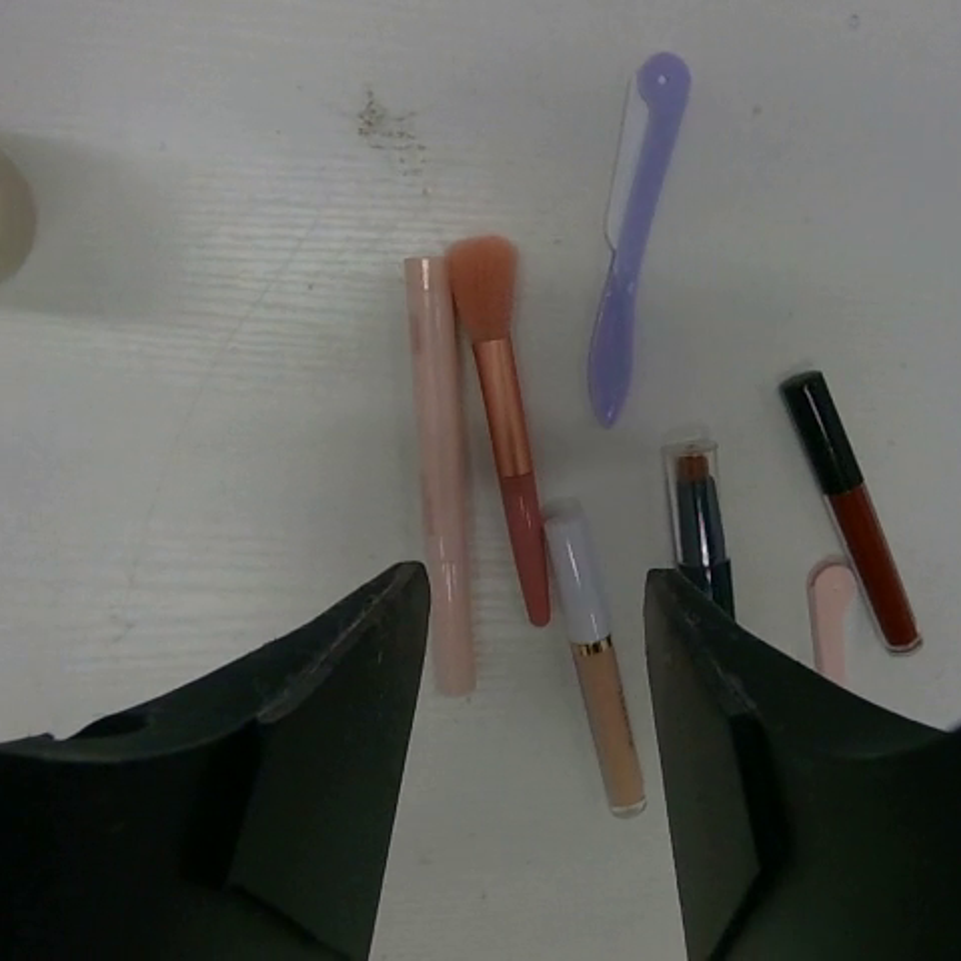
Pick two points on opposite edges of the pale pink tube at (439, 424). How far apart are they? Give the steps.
Real size ≈ 13.0 cm
Edge pixels: (428, 259), (459, 693)
Size in pixels = sqrt((459 - 428)^2 + (693 - 259)^2) = 435 px
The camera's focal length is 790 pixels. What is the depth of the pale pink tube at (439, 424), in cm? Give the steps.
Distance = focal length * real size / size in pixels = 790 * 13.0 / 435 = 23.6 cm
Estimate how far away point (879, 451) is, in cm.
25.6
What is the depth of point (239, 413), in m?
0.218
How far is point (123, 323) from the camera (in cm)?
20.7
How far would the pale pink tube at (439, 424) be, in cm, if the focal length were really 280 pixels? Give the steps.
Distance = focal length * real size / size in pixels = 280 * 13.0 / 435 = 8.4 cm
